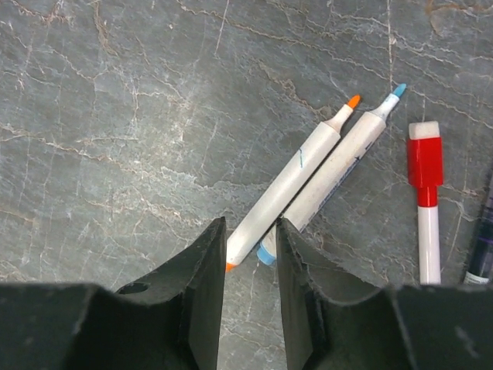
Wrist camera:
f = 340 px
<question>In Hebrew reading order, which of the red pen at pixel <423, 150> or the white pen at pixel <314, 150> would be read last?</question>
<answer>the white pen</answer>
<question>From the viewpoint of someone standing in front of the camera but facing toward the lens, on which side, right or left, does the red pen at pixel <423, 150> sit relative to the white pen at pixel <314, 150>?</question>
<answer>left</answer>
